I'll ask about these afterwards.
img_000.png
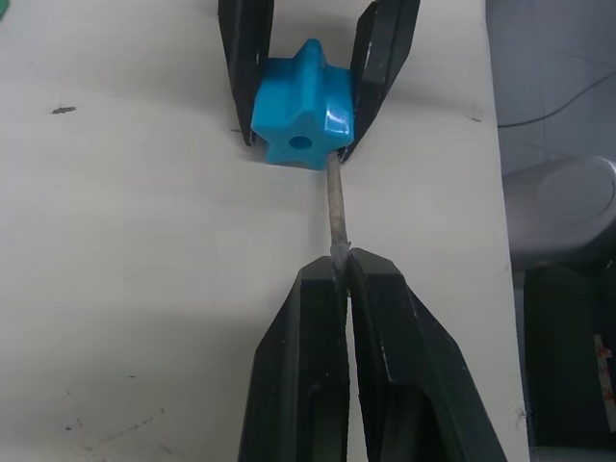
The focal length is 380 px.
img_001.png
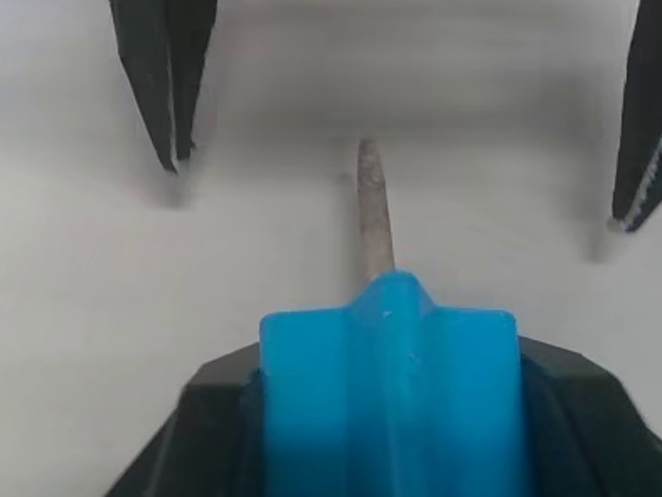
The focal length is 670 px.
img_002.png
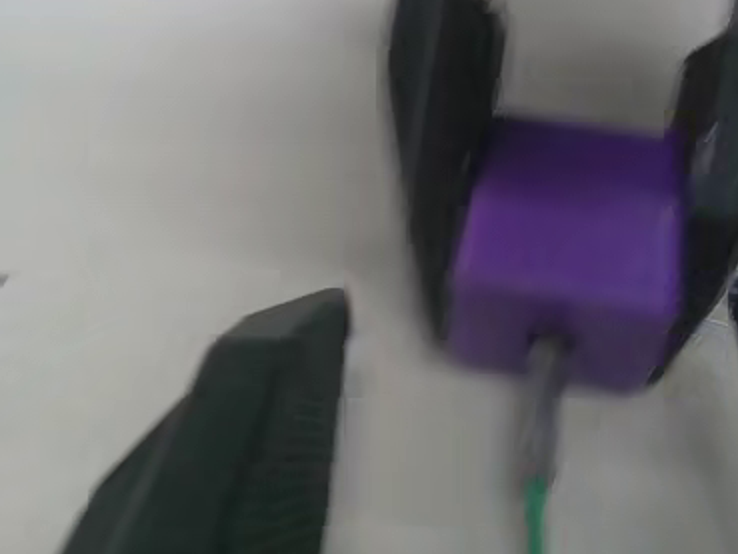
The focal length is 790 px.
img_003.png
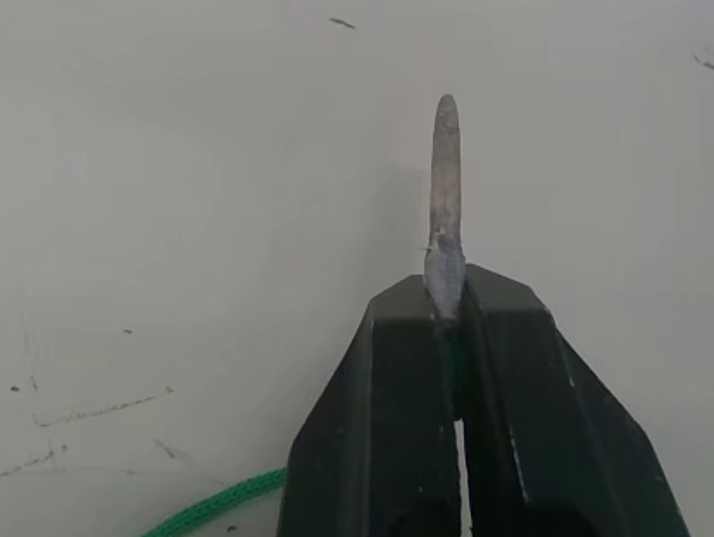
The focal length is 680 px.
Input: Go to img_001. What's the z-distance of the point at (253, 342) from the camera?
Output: Around 0.096 m.
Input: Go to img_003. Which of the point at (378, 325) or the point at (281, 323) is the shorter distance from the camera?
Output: The point at (378, 325), it seems.
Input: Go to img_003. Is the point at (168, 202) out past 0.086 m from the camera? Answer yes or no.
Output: Yes
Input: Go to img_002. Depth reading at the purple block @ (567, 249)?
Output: That's 0.105 m.
